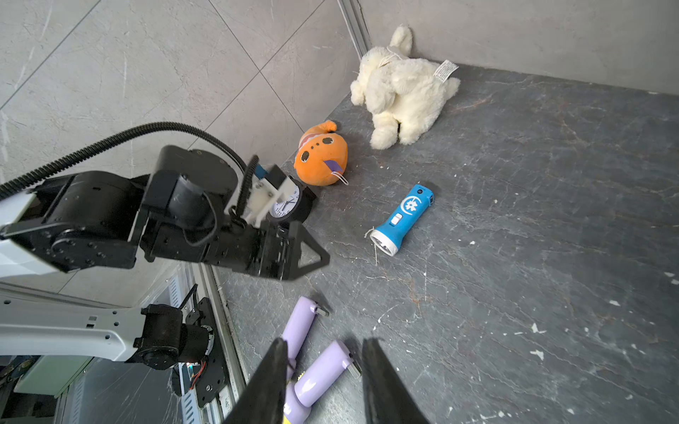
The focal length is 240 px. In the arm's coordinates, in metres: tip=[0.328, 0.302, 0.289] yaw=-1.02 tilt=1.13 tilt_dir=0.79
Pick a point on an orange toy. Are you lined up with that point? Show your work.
Orange toy: at (324, 151)
Going straight down, the gripper lands at: (428, 378)
Error right in the image: about -0.103 m
Error up in the image: about 0.344 m
Image right, in the arm's axes = (cos(yaw), sin(yaw)) = (cos(-1.02), sin(-1.02)) = (0.523, -0.852)
Image up, in the arm's axes = (-sin(yaw), cos(yaw)) = (0.852, 0.523)
Move = error right * image right + error up * image up = -0.103 * (0.523, -0.852) + 0.344 * (0.852, 0.523) = (0.239, 0.268) m
Target = tip + move = (0.328, 0.302) + (0.239, 0.268) = (0.567, 0.570) m
Distance to move = sqrt(0.239^2 + 0.268^2) = 0.359 m
Lined up (within 0.02 m)? 0.359 >= 0.02, so no
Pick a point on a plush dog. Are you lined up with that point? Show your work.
Plush dog: at (404, 96)
Going straight down, the gripper lands at: (428, 378)
Error right in the image: about 0.061 m (measured in the arm's xy plane; from this camera angle, the point appears left of the landing spot)
Error up in the image: about 0.387 m
Image right, in the arm's axes = (cos(yaw), sin(yaw)) = (cos(-1.02), sin(-1.02)) = (0.523, -0.852)
Image up, in the arm's axes = (-sin(yaw), cos(yaw)) = (0.852, 0.523)
Move = error right * image right + error up * image up = 0.061 * (0.523, -0.852) + 0.387 * (0.852, 0.523) = (0.362, 0.150) m
Target = tip + move = (0.328, 0.302) + (0.362, 0.150) = (0.690, 0.452) m
Distance to move = sqrt(0.362^2 + 0.150^2) = 0.392 m
Lined up (within 0.02 m)? 0.392 >= 0.02, so no
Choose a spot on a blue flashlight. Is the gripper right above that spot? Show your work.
Blue flashlight: at (387, 236)
Going straight down, the gripper lands at: (428, 378)
Error right in the image: about -0.015 m
Error up in the image: about 0.167 m
Image right, in the arm's axes = (cos(yaw), sin(yaw)) = (cos(-1.02), sin(-1.02)) = (0.523, -0.852)
Image up, in the arm's axes = (-sin(yaw), cos(yaw)) = (0.852, 0.523)
Move = error right * image right + error up * image up = -0.015 * (0.523, -0.852) + 0.167 * (0.852, 0.523) = (0.134, 0.100) m
Target = tip + move = (0.328, 0.302) + (0.134, 0.100) = (0.462, 0.402) m
Distance to move = sqrt(0.134^2 + 0.100^2) = 0.167 m
Lined up (within 0.02 m)? 0.167 >= 0.02, so no
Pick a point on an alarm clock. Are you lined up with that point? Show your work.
Alarm clock: at (293, 209)
Going straight down, the gripper lands at: (428, 378)
Error right in the image: about -0.202 m
Error up in the image: about 0.278 m
Image right, in the arm's axes = (cos(yaw), sin(yaw)) = (cos(-1.02), sin(-1.02)) = (0.523, -0.852)
Image up, in the arm's axes = (-sin(yaw), cos(yaw)) = (0.852, 0.523)
Move = error right * image right + error up * image up = -0.202 * (0.523, -0.852) + 0.278 * (0.852, 0.523) = (0.131, 0.317) m
Target = tip + move = (0.328, 0.302) + (0.131, 0.317) = (0.459, 0.619) m
Distance to move = sqrt(0.131^2 + 0.317^2) = 0.343 m
Lined up (within 0.02 m)? 0.343 >= 0.02, so no
